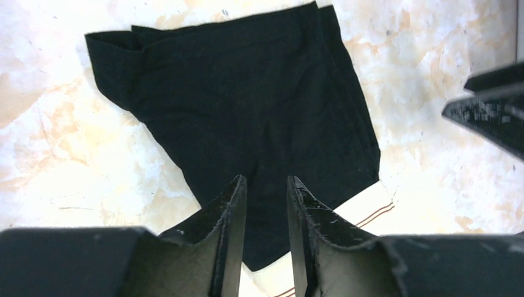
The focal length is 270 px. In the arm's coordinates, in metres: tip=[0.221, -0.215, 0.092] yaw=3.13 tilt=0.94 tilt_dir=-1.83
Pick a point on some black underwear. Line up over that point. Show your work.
Black underwear: at (239, 88)
Where the gripper would land: (236, 174)
Gap right in the image ≈ -0.001 m
Gap up in the image ≈ 0.070 m
Image right, in the arm's axes = (cos(yaw), sin(yaw)) = (cos(3.13), sin(3.13)) = (-1.000, 0.012)
Image up, in the arm's axes = (-sin(yaw), cos(yaw)) = (-0.012, -1.000)
Move = gap right × image right + gap up × image up = -0.001 × (-1.000, 0.012) + 0.070 × (-0.012, -1.000) = (0.000, -0.070) m
New position = tip + move = (0.221, -0.215) + (0.000, -0.070) = (0.221, -0.285) m
Length of the move = √(0.000² + (-0.070)²) = 0.070 m
Lined up before the move (within 0.02 m)? 0.070 ≥ 0.02, so no
